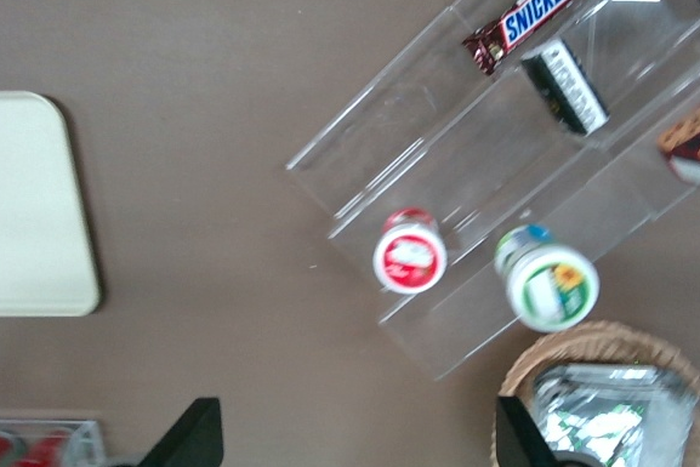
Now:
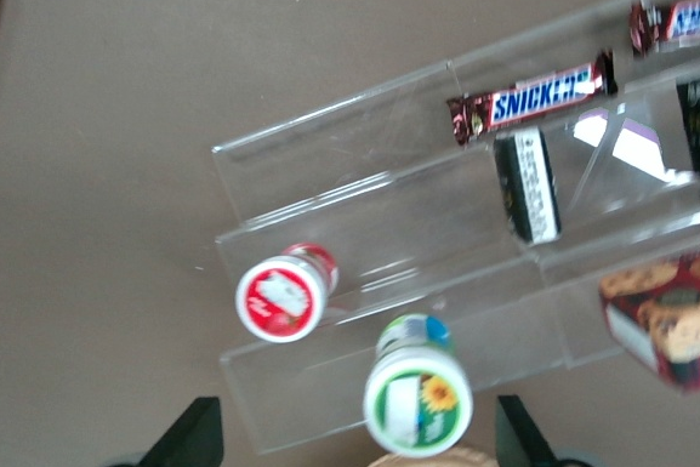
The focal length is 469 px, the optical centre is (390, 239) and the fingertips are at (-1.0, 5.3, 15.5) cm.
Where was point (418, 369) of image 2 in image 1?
[545, 265]
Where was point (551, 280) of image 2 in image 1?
[614, 157]
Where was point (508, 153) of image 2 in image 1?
[541, 69]
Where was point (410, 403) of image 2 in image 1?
[548, 291]
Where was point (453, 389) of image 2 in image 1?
[576, 268]
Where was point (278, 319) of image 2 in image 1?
[415, 274]
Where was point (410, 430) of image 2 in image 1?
[556, 310]
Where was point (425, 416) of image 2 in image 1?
[562, 296]
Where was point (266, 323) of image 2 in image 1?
[407, 280]
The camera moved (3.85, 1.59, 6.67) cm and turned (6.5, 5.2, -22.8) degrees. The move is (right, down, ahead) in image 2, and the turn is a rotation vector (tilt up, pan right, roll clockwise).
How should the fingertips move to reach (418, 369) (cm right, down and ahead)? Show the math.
Match in image 1: (545, 265)
Lens distortion: small
Without the rotation = (545, 265) rotated by (-6.5, -5.2, 22.8) degrees = (470, 366)
Shift in x = 470 − 418 = 52 px
Pixels from centre = 470 − 390 = 80 px
Depth = (focal length × move right − pixels from centre × move ahead) ÷ shift = (469 × 3.85 − 80 × 6.67) ÷ 52 = (1805.65 − 533.6) ÷ 52 = 1272.05 ÷ 52 = 24.5 cm
Right of the camera = (x − centre x) × depth ÷ focal length = (418 − 390) × 24.5 ÷ 469 = 1.5 cm
Down from the camera = (y − centre y) × depth ÷ focal length = (369 − 239) × 24.5 ÷ 469 = 6.8 cm
From the fingertips = (right, down, depth) − fingertips = (1.5, 6.8, 24.5) − (-1.0, 5.3, 15.5) = (2.5, 1.5, 9.0) cm
Between the fingers? no
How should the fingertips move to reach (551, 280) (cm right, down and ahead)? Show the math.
Match in image 1: (614, 157)
Lens distortion: small, but the shift is too small to rely on once the turn is undone
Depth ≈ 32.9 cm
Right of the camera = (x − centre x) × depth ÷ focal length = (551 − 390) × 32.9 ÷ 469 = 11.3 cm
Down from the camera = (y − centre y) × depth ÷ focal length = (280 − 239) × 32.9 ÷ 469 = 2.9 cm
From the fingertips = (right, down, depth) − fingertips = (11.3, 2.9, 32.9) − (-1.0, 5.3, 15.5) = (12.3, -2.4, 17.4) cm
Between the fingers? no
